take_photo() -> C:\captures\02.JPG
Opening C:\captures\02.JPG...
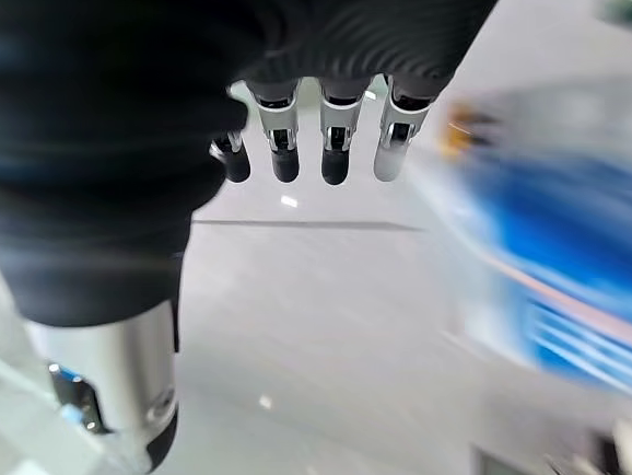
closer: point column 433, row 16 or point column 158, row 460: point column 433, row 16
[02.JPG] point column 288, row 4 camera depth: 6.5 cm
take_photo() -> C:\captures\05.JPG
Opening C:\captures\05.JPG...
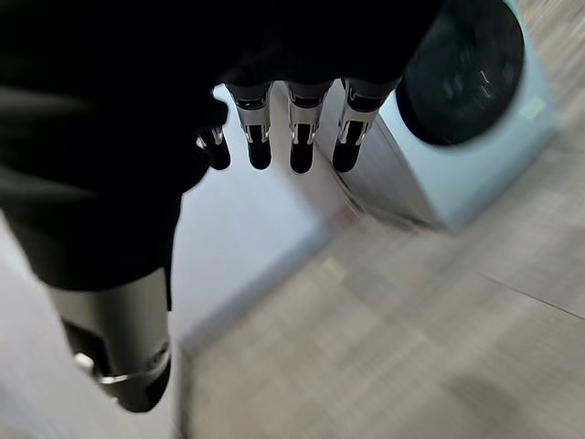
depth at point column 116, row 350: 9.2 cm
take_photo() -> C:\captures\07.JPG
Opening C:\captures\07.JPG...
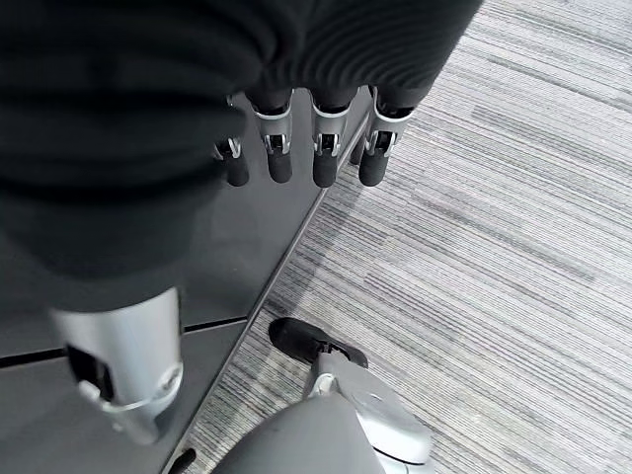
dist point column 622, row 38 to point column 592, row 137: 22.2 cm
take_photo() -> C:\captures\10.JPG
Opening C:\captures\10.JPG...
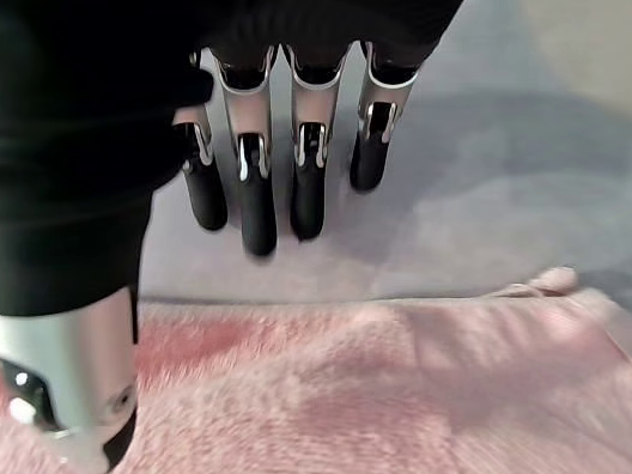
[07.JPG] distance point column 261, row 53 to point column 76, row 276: 6.0 cm
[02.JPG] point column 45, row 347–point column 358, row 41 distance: 9.2 cm
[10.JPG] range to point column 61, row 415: 7.3 cm
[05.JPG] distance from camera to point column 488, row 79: 84.2 cm
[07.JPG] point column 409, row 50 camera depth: 6.4 cm
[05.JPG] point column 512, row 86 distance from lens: 86.2 cm
